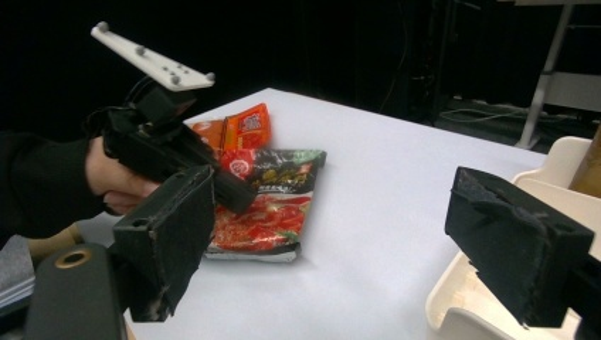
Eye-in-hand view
Input: How far does the point at [588, 167] sit from the packet at [265, 213] in m? Answer in JSON.
Output: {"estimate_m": 0.289}
Input: Tell me the distance from the camera to the point at [318, 33]. Report lengths in m. Answer in JSON.
Output: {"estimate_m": 1.599}
Input: I want to know how far the point at [539, 106] is from the point at [250, 138]. Report lengths in m. Answer in JSON.
Output: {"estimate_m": 1.535}
Input: Could you tell me how far apart the point at [318, 33] and the point at [55, 157] really are in m? Answer in JSON.
Output: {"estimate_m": 1.528}
